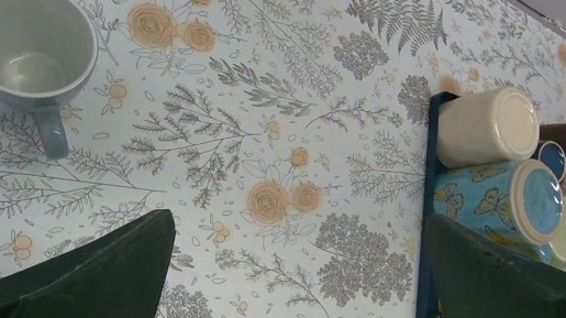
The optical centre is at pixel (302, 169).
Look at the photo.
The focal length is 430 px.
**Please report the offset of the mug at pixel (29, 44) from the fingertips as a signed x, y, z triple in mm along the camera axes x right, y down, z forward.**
-194, -107, 155

